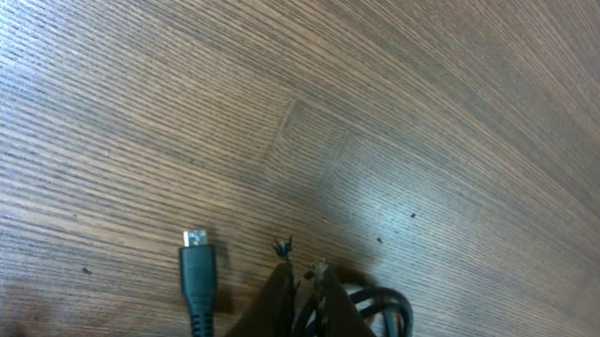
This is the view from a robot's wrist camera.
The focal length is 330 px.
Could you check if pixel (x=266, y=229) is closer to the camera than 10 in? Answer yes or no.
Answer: yes
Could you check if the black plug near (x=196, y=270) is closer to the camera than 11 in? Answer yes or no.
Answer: yes
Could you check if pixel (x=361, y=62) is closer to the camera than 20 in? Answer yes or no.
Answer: yes
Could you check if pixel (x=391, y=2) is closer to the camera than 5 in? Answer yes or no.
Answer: no
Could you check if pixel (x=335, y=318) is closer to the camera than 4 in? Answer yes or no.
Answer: yes
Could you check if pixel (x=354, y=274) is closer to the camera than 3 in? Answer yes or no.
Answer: no
